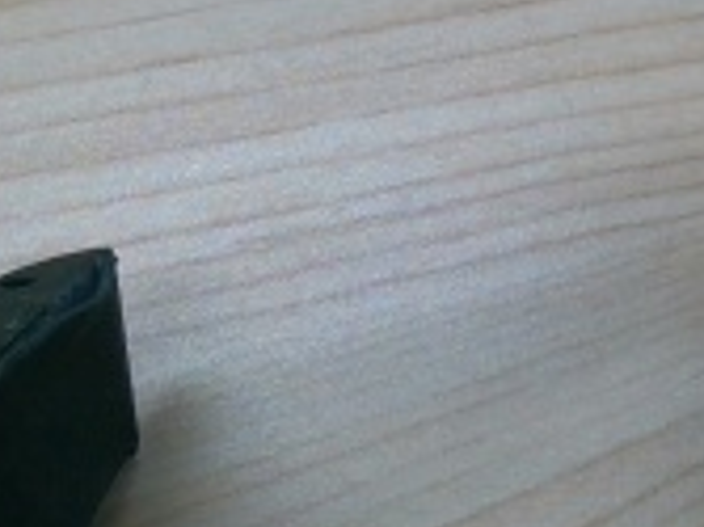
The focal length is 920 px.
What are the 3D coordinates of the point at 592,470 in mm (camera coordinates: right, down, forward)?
(28, 24, 105)

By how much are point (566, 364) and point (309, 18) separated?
2.52 inches

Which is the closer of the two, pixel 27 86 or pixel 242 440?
pixel 242 440

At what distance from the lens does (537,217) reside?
121 mm

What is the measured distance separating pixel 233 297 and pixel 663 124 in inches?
2.52

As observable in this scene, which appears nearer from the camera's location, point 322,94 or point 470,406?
point 470,406

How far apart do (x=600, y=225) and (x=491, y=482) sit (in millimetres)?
38

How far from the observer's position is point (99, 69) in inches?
5.32

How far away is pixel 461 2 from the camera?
13.8 centimetres

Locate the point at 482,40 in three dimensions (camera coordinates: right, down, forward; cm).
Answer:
(1.9, -3.2, 13.5)

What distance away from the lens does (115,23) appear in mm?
139

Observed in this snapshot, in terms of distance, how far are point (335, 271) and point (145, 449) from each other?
0.032 m

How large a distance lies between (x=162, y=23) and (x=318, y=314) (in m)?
0.052

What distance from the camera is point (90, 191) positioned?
12.6cm

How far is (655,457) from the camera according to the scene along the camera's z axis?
0.105 m

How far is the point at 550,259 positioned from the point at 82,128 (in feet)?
0.217

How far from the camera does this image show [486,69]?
13.2 cm

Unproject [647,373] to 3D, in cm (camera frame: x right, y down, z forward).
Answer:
(3.7, 1.4, 11.0)

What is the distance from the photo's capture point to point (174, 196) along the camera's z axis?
0.125m

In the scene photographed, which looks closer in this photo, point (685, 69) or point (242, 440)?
point (242, 440)

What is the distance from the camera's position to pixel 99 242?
122 mm
